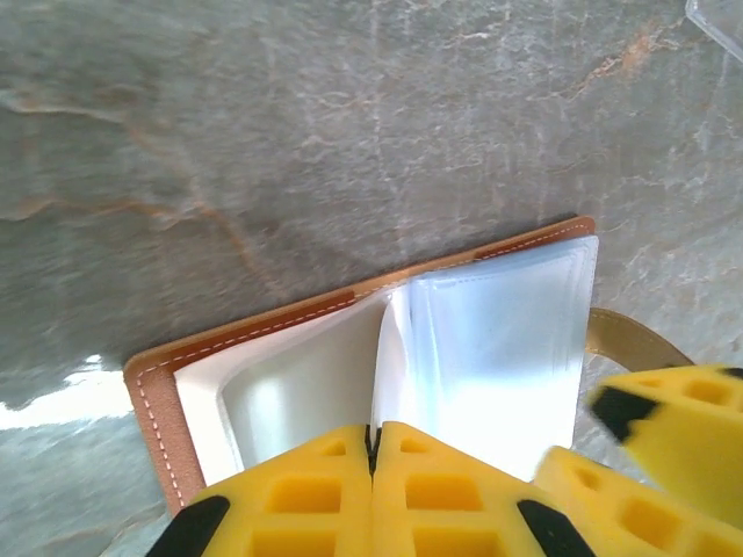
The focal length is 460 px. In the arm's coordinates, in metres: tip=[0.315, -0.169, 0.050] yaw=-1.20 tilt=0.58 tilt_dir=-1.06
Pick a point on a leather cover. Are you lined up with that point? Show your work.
Leather cover: at (151, 370)
Going straight down, the gripper lands at: (302, 372)
Gap right in the image ≈ -0.035 m
Gap up in the image ≈ 0.009 m
Image right, in the arm's axes = (cos(yaw), sin(yaw)) = (cos(-1.20), sin(-1.20)) = (0.362, -0.932)
Image up, in the arm's axes = (-sin(yaw), cos(yaw)) = (0.932, 0.362)
Move = gap right * image right + gap up * image up = -0.035 * (0.362, -0.932) + 0.009 * (0.932, 0.362) = (-0.004, 0.036) m
Target = tip + move = (0.315, -0.169) + (-0.004, 0.036) = (0.311, -0.133) m
Distance to move = sqrt((-0.004)^2 + 0.036^2) = 0.036 m
Lined up (within 0.02 m)? 0.036 >= 0.02, so no
